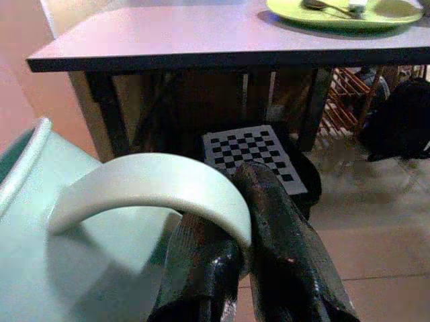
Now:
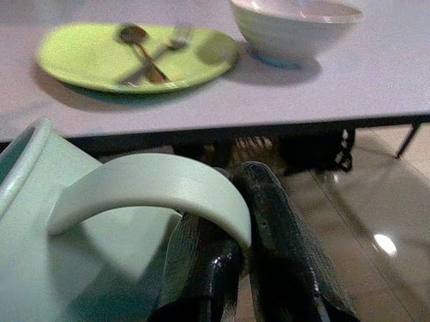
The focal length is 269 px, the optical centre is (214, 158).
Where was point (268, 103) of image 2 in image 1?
out of view
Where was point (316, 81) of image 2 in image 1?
out of view
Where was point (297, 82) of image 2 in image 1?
out of view
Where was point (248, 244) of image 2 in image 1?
on the gripper
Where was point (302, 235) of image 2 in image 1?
on the gripper
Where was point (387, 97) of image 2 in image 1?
out of view
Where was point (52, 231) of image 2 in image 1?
on the gripper
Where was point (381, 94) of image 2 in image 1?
out of view
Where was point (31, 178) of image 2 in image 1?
on the gripper
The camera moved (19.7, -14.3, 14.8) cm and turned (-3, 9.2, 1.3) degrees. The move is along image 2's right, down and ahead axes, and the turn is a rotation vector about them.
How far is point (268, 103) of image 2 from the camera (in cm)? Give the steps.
Same point in image 1: out of view, so can't triangulate
Depth ≈ 26.2 cm
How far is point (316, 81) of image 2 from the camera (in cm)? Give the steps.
Same point in image 1: out of view, so can't triangulate
Depth ≈ 30.3 cm
